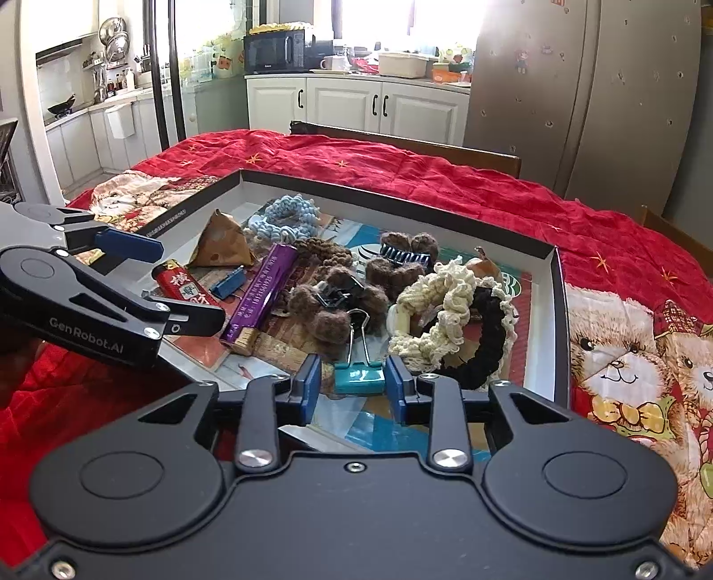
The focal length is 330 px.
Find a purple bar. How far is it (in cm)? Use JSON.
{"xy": [263, 288], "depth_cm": 20.7}
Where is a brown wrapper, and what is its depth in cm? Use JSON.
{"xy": [221, 244], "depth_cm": 24.2}
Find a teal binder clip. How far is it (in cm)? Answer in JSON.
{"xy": [352, 377], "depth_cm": 17.0}
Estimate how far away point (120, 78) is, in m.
2.400
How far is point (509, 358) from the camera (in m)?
0.191
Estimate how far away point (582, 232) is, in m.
0.335
